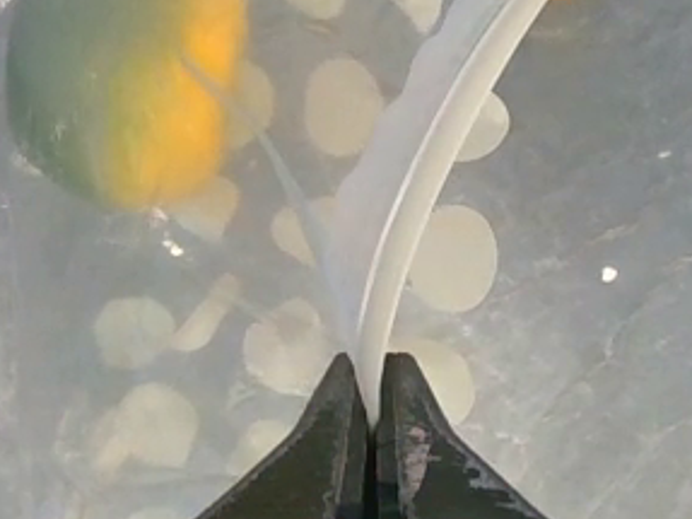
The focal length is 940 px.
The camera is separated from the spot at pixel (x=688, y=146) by 15.3 inches.
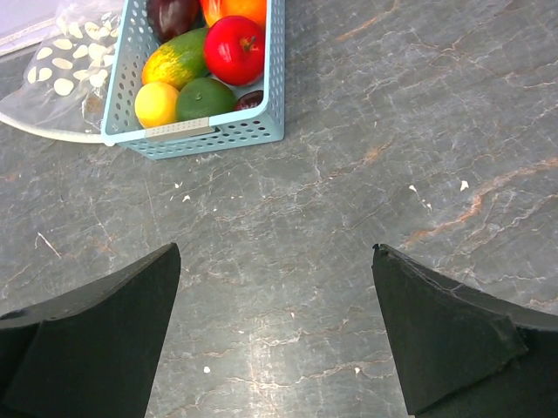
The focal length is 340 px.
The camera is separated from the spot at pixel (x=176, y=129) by 14.1 inches.
